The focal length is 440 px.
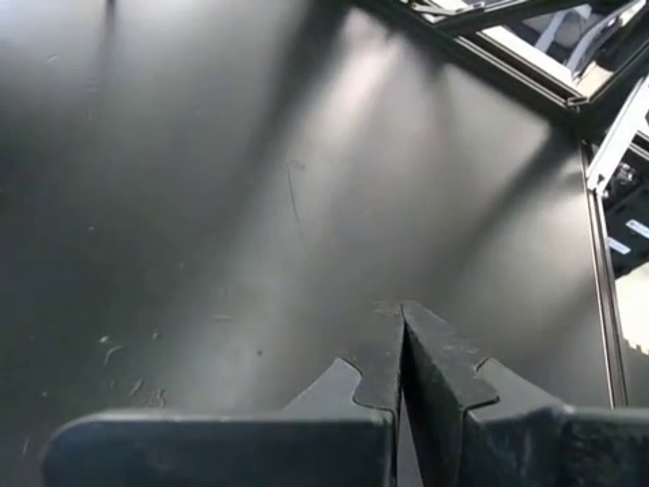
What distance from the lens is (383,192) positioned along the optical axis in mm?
343

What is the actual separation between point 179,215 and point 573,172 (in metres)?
0.429

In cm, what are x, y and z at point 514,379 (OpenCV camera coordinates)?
(2.9, 2.1, 6.5)

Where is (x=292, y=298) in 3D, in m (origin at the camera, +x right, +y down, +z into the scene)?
(-0.018, 0.033, 0.264)

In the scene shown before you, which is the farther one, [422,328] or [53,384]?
[53,384]

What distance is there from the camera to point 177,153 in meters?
0.295

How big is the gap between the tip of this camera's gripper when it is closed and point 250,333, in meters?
0.152

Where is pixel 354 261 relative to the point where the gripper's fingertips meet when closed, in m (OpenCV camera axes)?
(0.001, -0.008, 0.187)

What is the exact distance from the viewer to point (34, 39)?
12.13 inches

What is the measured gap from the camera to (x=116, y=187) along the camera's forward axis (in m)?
0.266

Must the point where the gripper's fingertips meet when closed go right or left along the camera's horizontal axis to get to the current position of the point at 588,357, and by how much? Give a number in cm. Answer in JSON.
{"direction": "right", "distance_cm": 18.7}

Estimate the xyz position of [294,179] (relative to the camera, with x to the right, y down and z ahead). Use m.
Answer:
(-0.021, -0.046, 0.318)

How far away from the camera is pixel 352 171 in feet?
1.129

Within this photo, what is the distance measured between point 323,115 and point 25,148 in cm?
20.7

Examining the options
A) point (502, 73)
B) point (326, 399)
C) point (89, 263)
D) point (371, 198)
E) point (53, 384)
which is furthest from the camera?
point (502, 73)

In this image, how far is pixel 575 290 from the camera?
36.2cm

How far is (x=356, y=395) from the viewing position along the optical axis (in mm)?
61

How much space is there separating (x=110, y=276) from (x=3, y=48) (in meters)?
0.179

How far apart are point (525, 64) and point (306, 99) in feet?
1.149

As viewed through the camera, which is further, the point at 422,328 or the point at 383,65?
the point at 383,65

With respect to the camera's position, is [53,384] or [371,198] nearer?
[53,384]

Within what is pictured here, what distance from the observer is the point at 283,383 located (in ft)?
0.770

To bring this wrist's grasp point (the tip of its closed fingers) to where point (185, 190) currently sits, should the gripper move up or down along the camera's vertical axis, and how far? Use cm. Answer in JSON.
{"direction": "up", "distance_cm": 5.3}

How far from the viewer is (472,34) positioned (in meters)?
0.527

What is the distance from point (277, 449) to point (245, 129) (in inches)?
12.44

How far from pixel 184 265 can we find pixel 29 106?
13.9 cm

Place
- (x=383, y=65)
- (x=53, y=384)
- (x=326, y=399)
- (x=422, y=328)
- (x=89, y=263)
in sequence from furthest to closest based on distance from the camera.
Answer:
(x=383, y=65) → (x=89, y=263) → (x=53, y=384) → (x=422, y=328) → (x=326, y=399)
